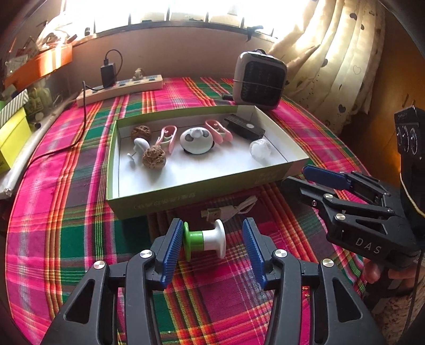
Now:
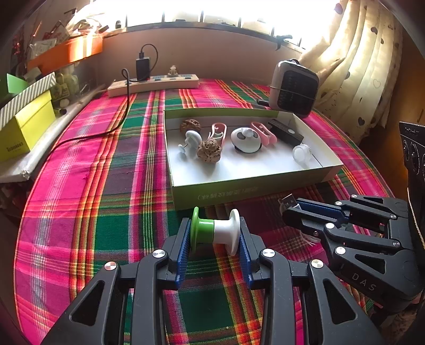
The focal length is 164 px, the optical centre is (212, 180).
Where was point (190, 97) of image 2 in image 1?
[151, 100]
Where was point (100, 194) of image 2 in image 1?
[63, 207]
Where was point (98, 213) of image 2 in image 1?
[61, 225]
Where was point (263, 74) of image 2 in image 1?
[234, 68]
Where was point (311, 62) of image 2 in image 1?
[284, 51]
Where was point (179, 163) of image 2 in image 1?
[127, 172]
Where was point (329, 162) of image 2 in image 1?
[294, 155]
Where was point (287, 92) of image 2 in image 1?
[250, 84]
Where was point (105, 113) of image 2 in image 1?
[72, 125]
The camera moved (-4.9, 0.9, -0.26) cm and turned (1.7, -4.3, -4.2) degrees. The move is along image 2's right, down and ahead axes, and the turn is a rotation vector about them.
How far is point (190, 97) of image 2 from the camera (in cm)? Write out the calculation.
Match in image 1: (151, 100)
Lens distortion: too large to triangulate
Depth ~ 33.8 cm
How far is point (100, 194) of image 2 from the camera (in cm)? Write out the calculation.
Match in image 1: (63, 207)
Lens distortion: too large to triangulate
Depth ~ 15.1 cm
